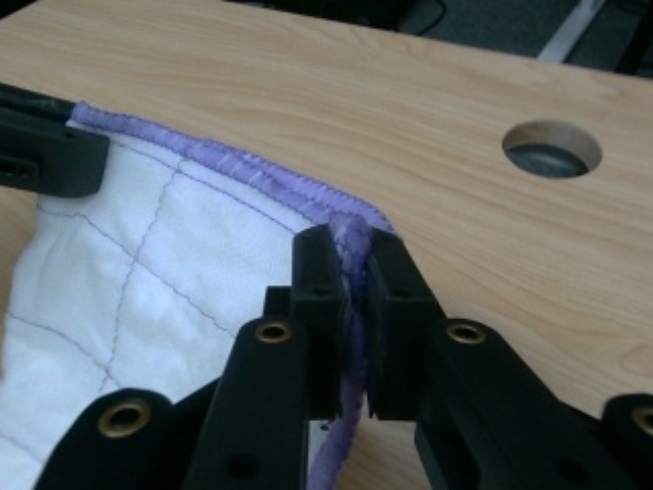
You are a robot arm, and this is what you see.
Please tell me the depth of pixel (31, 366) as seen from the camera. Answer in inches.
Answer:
Approximately 6.5 inches.
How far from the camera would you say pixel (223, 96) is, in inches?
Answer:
The depth is 12.5 inches.
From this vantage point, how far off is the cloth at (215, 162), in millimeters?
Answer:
120 millimeters, roughly.
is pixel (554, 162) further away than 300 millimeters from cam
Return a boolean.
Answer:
False
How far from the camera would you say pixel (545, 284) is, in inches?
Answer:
The depth is 7.8 inches.
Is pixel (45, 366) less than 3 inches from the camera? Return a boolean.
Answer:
False
